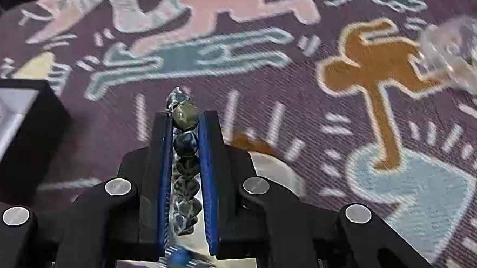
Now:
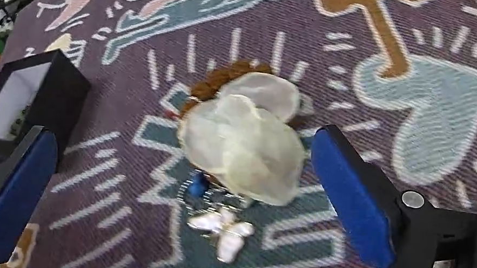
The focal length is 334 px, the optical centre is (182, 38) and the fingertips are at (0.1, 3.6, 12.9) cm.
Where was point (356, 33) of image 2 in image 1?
[354, 117]
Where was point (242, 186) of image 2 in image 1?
[229, 264]
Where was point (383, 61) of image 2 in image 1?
[378, 151]
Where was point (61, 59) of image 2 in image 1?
[45, 91]
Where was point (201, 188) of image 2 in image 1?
[185, 257]
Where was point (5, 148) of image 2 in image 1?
out of view
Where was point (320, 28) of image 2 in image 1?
[319, 106]
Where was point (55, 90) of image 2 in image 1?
[36, 124]
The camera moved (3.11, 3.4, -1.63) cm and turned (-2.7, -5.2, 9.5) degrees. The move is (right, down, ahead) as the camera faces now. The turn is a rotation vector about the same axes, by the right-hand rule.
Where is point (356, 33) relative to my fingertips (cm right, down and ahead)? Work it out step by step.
In image 1: (354, 117)
Lens distortion: too large to triangulate
Depth ≈ 25.8 cm
Right of the camera ≈ 14.8 cm
Down from the camera ≈ -0.4 cm
Offset = (right, down, depth) − fingertips = (14.8, -0.4, 25.8) − (0.1, 3.6, 12.9) = (14.7, -4.0, 12.9) cm
Would closing now pinch that exact spot? no
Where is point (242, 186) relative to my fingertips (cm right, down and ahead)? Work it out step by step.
In image 1: (229, 264)
Lens distortion: too large to triangulate
Depth ≈ 18.2 cm
Right of the camera ≈ 3.6 cm
Down from the camera ≈ 8.8 cm
Offset = (right, down, depth) − fingertips = (3.6, 8.8, 18.2) − (0.1, 3.6, 12.9) = (3.5, 5.2, 5.3) cm
Would closing now pinch that exact spot? no
